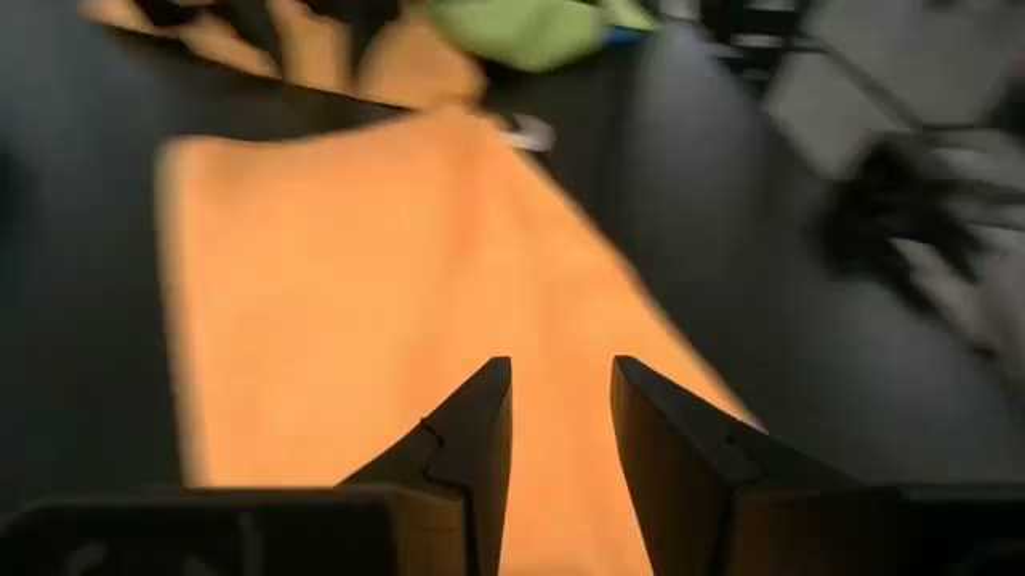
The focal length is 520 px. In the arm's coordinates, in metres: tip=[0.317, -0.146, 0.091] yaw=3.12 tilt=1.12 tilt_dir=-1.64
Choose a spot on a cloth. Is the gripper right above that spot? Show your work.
Cloth: at (354, 288)
Spot straight below the gripper: (522, 535)
Offset right in the picture ≈ -0.079 m
Offset up in the picture ≈ 0.111 m
Picture right, in the arm's axes = (cos(yaw), sin(yaw)) = (cos(3.12), sin(3.12)) = (-1.000, 0.022)
Picture up, in the arm's axes = (-sin(yaw), cos(yaw)) = (-0.022, -1.000)
Move = offset right · picture right + offset up · picture up = -0.079 · (-1.000, 0.022) + 0.111 · (-0.022, -1.000) = (0.077, -0.113) m
Target = tip + move = (0.317, -0.146) + (0.077, -0.113) = (0.394, -0.259) m
Distance to move = √(0.077² + (-0.113)²) = 0.137 m
Lined up (within 0.02 m)? 0.137 ≥ 0.02, so no
